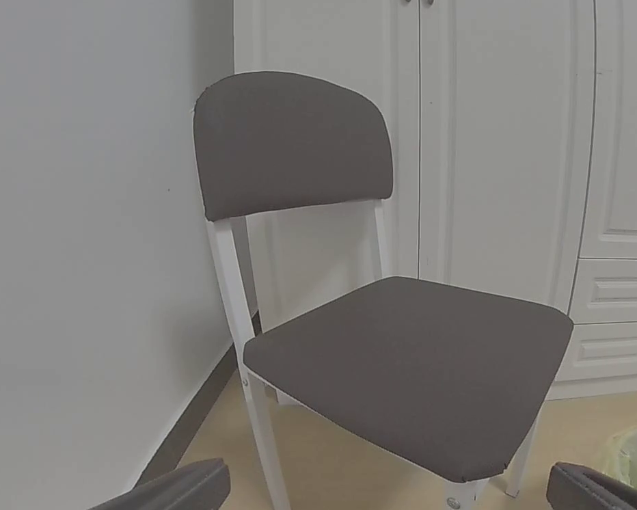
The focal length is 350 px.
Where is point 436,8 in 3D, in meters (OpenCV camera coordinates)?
(0.222, -0.523, 0.636)

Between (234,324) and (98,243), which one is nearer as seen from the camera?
(234,324)

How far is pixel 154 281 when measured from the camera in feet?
2.678

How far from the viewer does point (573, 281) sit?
2.391ft

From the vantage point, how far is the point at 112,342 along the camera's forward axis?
659 mm

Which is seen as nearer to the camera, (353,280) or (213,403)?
(353,280)

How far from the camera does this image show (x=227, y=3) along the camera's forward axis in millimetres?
1114

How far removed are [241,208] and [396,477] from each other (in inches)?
25.82

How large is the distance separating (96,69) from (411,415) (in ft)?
2.604

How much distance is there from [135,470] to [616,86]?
4.462 feet

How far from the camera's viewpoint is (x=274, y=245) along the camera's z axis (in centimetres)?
84.3

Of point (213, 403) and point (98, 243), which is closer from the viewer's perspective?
point (98, 243)

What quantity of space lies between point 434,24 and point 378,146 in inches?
11.97

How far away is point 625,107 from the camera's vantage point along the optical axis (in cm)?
59.6

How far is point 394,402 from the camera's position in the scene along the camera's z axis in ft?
1.074

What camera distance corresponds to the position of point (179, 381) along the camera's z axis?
2.866 ft

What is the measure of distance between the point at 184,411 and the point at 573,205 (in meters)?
1.093

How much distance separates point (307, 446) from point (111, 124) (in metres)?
0.850

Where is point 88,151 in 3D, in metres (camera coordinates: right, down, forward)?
(-0.434, -0.198, 0.616)

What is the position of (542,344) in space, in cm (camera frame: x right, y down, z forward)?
(28.9, 11.4, 39.2)

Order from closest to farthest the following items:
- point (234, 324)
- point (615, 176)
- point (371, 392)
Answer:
1. point (371, 392)
2. point (234, 324)
3. point (615, 176)

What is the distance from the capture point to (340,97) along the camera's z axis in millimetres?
587

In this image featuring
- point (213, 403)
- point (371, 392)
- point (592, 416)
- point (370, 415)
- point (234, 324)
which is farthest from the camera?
point (213, 403)
